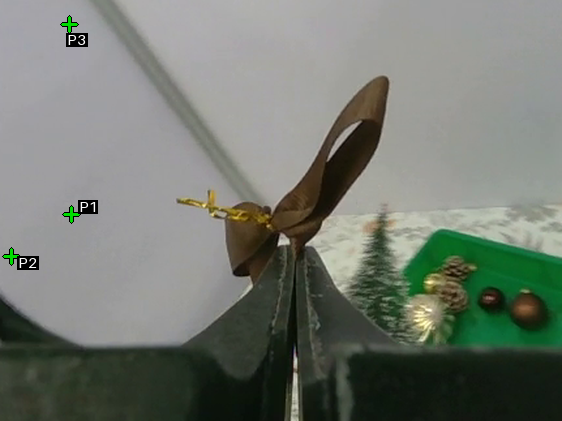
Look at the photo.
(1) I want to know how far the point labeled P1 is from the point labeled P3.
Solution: The 3D distance between the point labeled P1 and the point labeled P3 comes to 34.8 centimetres.
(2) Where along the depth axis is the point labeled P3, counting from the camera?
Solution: From where the picture was taken, the point labeled P3 is about 92.9 centimetres away.
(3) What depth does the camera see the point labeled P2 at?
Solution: From the lens, the point labeled P2 is about 85.7 centimetres away.
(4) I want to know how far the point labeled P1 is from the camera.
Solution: As far as I can tell, the point labeled P1 is 92.8 centimetres from the camera.
